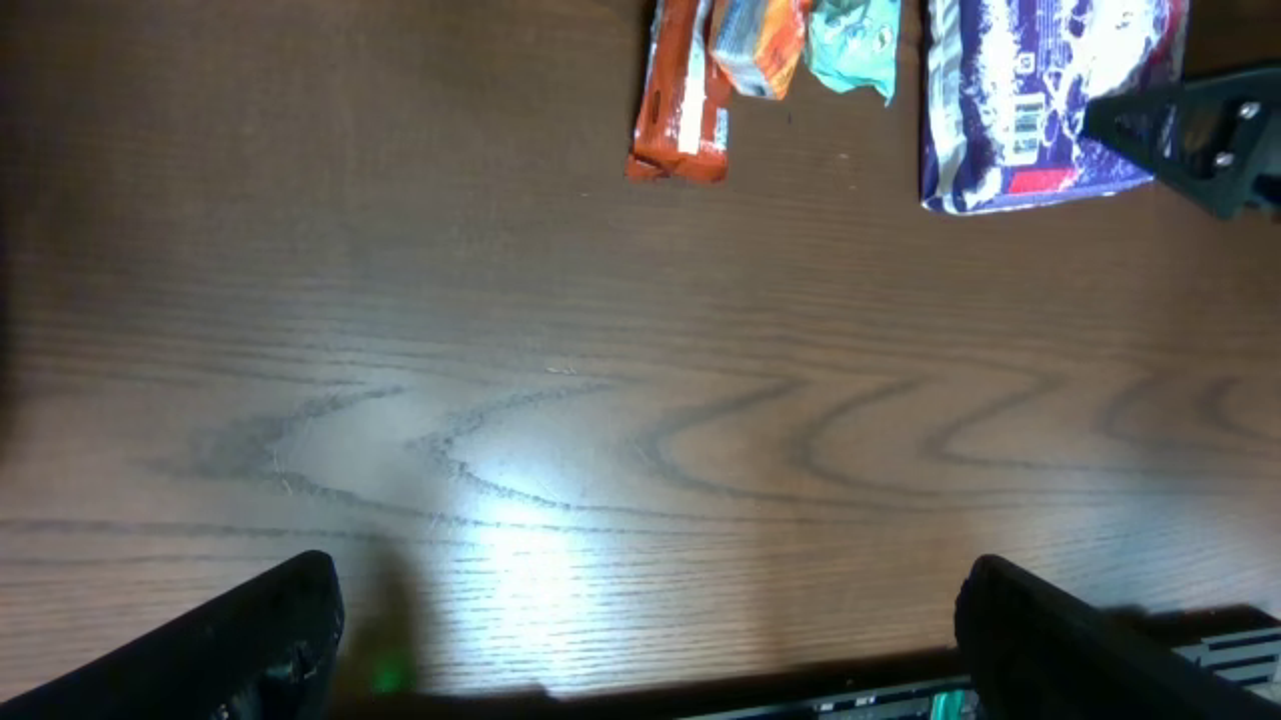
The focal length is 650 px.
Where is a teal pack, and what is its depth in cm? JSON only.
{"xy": [851, 47], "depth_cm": 30.0}
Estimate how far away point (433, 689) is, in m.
0.375
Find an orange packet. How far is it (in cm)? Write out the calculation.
Location: (683, 121)
Endpoints: (645, 88), (729, 92)
Size in the image = √((729 - 645)² + (92 - 88)²) = 84 px
Physical size ≈ 4.0 cm
Distance from the camera = focal length × physical size / size in the image = 650 × 4.0 / 84 = 31.0 cm
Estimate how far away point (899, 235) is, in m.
0.378
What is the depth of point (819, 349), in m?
0.383
